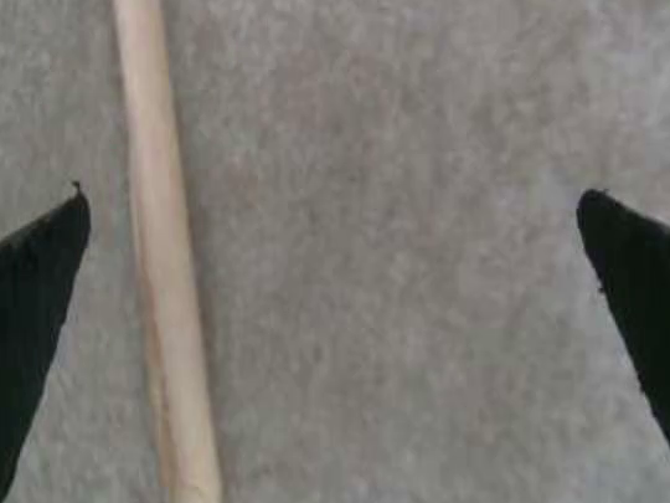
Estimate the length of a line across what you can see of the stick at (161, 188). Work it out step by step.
True size ~ 1.7 cm
Opposite edges: (131, 192), (185, 186)
Size in the image = sqrt((185 - 131)**2 + (192 - 186)**2) = 54 px
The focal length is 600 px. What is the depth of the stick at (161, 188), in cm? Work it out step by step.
Depth = focal length * true size / size in the image = 600 * 1.7 / 54 = 18.9 cm
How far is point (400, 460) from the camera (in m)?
0.205
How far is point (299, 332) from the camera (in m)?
0.200
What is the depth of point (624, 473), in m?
0.214
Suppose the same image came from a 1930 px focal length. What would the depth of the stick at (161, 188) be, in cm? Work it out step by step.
Depth = focal length * true size / size in the image = 1930 * 1.7 / 54 = 60.8 cm
